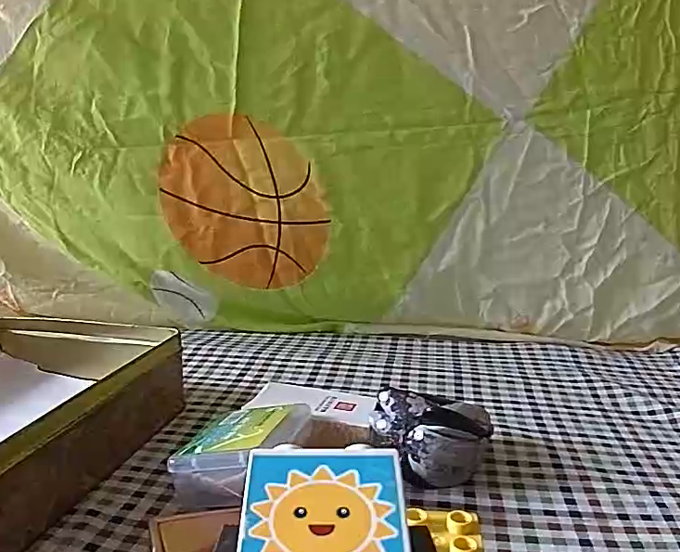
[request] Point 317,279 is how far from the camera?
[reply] As far as I can tell, point 317,279 is 20.2 inches from the camera.
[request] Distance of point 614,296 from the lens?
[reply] The camera depth at point 614,296 is 19.9 inches.
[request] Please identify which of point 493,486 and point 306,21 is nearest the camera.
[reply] Between point 493,486 and point 306,21, the lens is nearest to point 493,486.
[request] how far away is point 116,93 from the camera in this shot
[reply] The camera depth at point 116,93 is 19.0 inches.
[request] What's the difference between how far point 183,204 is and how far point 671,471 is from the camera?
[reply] Measured from the camera, point 183,204 sits behind point 671,471 by 8.3 inches.
